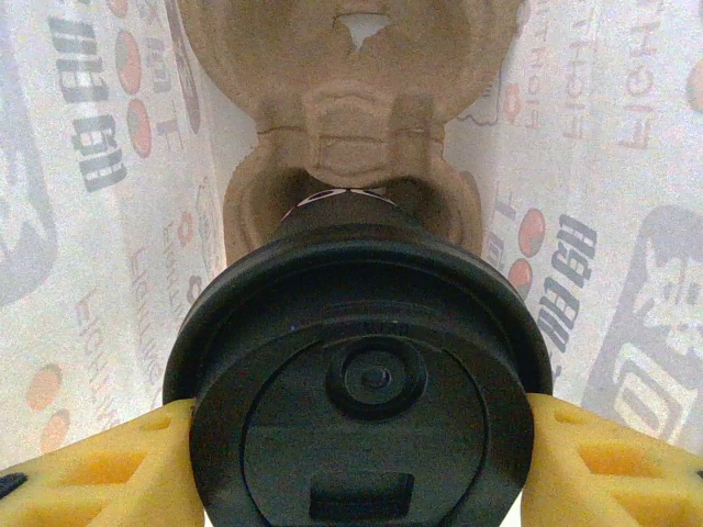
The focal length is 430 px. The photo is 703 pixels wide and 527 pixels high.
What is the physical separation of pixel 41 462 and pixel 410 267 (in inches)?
2.75

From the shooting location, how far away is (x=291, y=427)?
0.078 meters

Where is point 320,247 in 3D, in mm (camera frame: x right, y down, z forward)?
(-6, -3, 79)

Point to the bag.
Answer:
(89, 220)

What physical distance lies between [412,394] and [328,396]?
15mm

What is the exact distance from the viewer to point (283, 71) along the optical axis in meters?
0.148

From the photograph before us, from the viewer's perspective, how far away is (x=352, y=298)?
0.073 meters

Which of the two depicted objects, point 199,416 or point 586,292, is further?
point 586,292

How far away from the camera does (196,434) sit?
0.252 ft

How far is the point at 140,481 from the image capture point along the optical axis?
0.064 meters

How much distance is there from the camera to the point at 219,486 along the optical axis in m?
0.081

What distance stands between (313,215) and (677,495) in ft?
0.299

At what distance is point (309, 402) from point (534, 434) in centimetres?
4.3

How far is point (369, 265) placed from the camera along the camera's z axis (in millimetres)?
81

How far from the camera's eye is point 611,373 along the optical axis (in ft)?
0.359

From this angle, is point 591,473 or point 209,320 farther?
point 209,320

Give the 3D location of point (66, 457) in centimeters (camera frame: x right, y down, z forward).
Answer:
(-4.7, 3.2, 7.0)
